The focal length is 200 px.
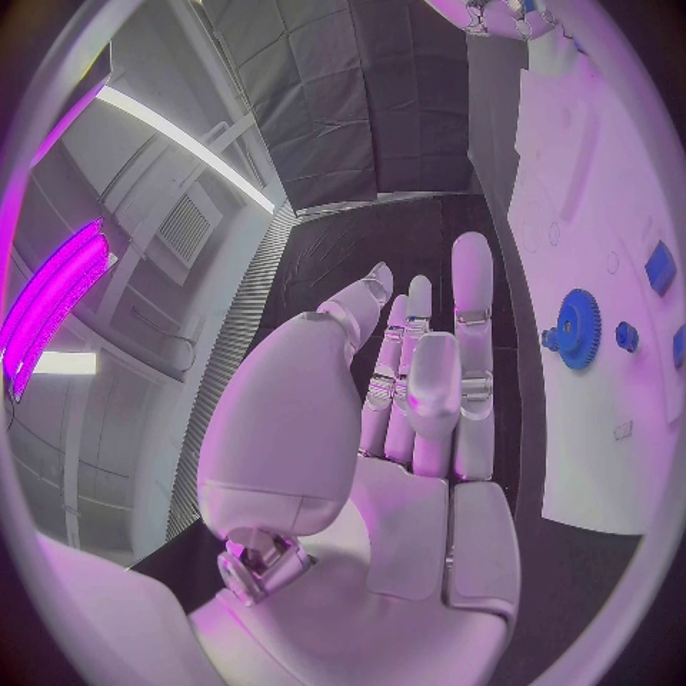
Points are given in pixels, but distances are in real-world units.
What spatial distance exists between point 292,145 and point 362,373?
126.1 centimetres

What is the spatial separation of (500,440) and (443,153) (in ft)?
4.289

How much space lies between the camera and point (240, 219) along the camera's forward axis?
76.28 inches

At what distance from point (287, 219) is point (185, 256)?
3.603ft

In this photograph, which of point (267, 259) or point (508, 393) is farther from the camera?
point (267, 259)

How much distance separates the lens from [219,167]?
110.1 centimetres

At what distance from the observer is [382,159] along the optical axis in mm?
1043

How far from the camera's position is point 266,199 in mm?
1684

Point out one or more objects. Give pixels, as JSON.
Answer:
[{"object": "gear", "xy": [576, 329]}]

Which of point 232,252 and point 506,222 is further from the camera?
point 232,252

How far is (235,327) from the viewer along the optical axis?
1.256 m

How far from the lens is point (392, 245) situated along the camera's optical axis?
3.401 feet

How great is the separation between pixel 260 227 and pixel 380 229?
1.334 m

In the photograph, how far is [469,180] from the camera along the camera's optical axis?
3.213 ft

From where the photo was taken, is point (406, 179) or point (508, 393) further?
point (406, 179)

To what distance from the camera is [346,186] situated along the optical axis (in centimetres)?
120.6

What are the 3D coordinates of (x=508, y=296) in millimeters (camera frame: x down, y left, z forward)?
(-181, -765, 715)

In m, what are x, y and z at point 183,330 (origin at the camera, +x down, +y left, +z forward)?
(-0.102, 1.553, 1.458)
